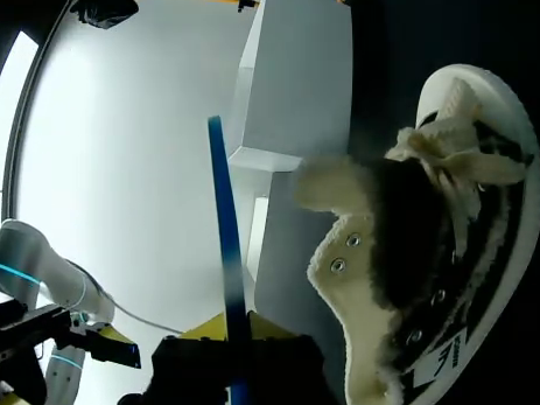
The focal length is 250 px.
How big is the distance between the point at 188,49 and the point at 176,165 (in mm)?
805

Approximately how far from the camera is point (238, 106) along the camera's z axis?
62.5 centimetres

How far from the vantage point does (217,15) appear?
1.352 metres

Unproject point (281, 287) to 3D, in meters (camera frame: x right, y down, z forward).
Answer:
(0.027, 0.176, 0.491)

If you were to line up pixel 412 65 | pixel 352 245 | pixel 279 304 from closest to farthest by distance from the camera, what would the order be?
1. pixel 352 245
2. pixel 412 65
3. pixel 279 304

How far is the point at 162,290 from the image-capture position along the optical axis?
4.591ft

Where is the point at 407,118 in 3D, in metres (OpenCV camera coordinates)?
(0.139, -0.086, 0.208)

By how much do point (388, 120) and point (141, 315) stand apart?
171.9 cm

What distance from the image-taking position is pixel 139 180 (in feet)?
4.374

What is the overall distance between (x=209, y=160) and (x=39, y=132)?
1328mm

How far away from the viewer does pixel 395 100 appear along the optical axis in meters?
0.224

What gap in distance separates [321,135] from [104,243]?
1.520m

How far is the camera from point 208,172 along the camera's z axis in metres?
1.434

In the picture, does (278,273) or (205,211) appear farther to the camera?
(205,211)

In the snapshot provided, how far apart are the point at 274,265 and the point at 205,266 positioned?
1.031m

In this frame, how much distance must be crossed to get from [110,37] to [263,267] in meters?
1.859

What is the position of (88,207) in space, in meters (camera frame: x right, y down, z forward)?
(-1.148, 0.002, 1.253)

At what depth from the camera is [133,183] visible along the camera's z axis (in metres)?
1.325

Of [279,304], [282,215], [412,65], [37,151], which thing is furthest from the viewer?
[37,151]

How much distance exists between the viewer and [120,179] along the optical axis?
130.2 cm

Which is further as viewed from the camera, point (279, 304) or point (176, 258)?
point (176, 258)

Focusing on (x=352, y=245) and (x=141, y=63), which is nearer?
(x=352, y=245)

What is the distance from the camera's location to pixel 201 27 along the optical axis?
1.339 m
